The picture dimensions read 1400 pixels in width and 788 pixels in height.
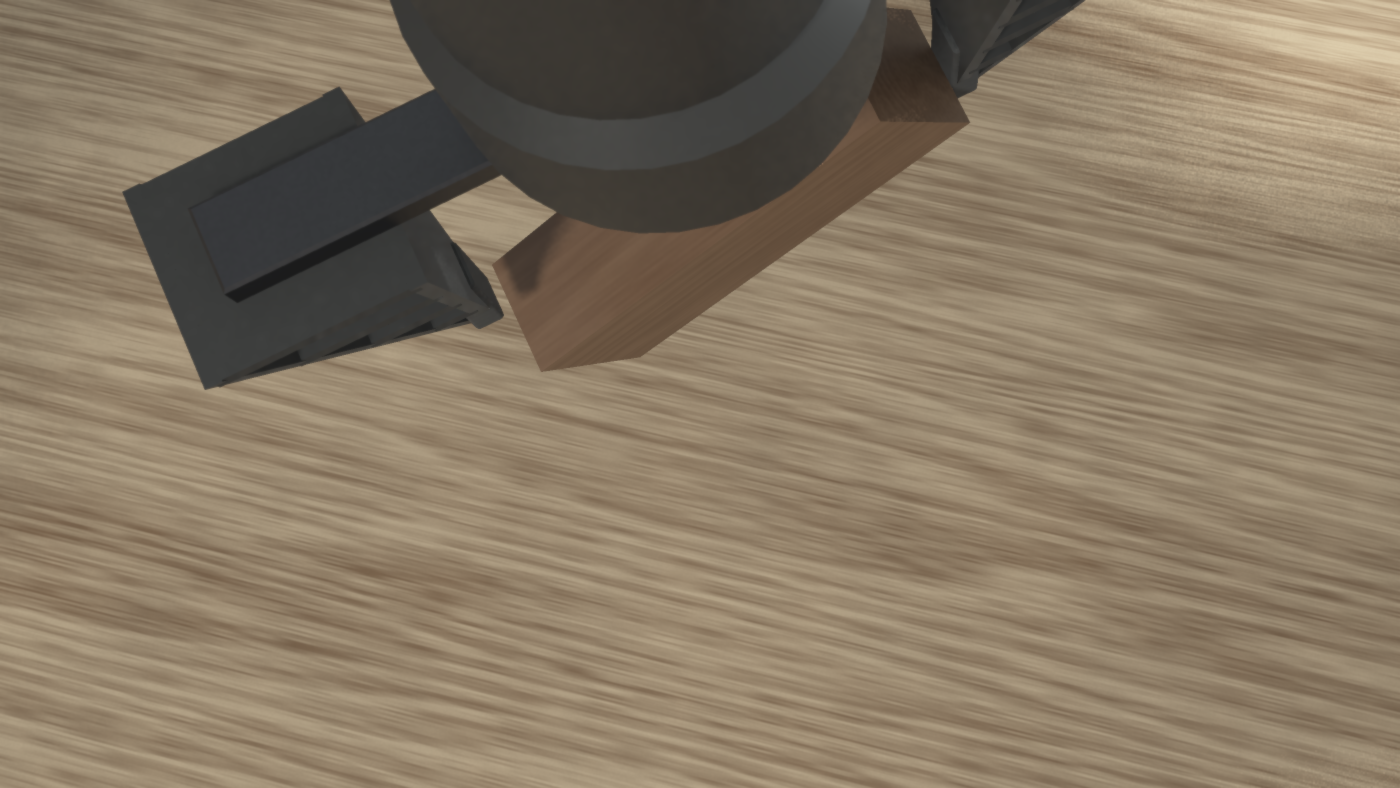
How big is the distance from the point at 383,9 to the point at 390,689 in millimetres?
276

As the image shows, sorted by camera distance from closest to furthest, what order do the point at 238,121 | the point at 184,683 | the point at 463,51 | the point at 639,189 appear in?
the point at 463,51 < the point at 639,189 < the point at 184,683 < the point at 238,121

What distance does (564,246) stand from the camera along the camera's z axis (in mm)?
320

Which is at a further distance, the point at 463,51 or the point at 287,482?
the point at 287,482

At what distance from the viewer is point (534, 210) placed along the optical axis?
2.098 ft

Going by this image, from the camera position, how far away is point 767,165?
215 mm

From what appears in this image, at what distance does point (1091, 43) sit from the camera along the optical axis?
2.236ft

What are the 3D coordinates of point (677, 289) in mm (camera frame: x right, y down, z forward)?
(-4, -18, 316)

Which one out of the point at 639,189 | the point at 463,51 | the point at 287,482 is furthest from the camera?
the point at 287,482

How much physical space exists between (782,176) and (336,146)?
0.060 meters

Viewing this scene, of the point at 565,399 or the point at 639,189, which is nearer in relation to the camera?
the point at 639,189

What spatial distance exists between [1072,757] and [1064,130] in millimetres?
236

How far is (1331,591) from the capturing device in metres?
0.557

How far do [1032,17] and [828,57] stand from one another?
8.3cm

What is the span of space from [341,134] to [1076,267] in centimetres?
42.0

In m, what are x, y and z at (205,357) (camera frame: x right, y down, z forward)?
(-0.065, -0.005, 0.244)

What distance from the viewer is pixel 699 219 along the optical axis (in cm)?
22.6

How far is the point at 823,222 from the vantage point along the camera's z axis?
0.317 meters

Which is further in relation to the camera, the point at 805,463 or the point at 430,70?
the point at 805,463

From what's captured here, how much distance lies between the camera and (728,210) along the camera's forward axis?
22.5 centimetres

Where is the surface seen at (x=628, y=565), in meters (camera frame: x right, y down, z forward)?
(-0.022, 0.052, 0.563)

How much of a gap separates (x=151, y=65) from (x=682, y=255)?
0.433 meters

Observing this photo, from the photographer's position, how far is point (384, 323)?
0.857 feet
